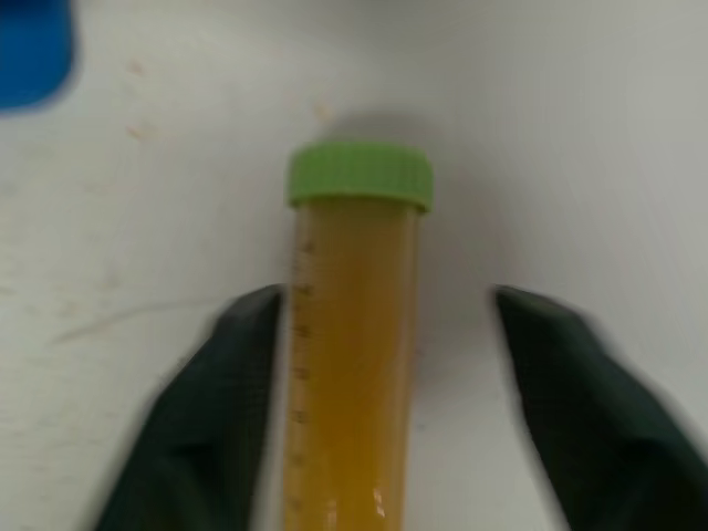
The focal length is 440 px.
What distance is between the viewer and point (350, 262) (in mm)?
93

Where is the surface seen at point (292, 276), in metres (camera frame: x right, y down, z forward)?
(-0.015, 0.003, 0.111)

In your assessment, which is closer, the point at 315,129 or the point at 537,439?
the point at 537,439

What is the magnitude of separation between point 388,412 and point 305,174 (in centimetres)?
5.5

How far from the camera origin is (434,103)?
11.9 cm

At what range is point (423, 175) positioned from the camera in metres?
0.10

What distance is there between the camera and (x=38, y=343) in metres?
0.11

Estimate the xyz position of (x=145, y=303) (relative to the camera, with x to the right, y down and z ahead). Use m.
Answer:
(-0.054, 0.010, 0.114)

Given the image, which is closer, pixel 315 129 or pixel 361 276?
pixel 361 276

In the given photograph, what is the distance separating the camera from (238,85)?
11.8 cm

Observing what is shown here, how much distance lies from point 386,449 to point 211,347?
45 millimetres

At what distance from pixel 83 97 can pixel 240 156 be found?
4.5 centimetres

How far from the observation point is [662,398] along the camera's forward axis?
0.213 ft

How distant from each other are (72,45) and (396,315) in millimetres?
107

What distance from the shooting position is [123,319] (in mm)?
113

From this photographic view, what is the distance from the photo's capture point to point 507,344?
0.10 metres

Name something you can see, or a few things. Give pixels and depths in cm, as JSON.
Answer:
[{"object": "tube", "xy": [354, 365], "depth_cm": 9.2}]
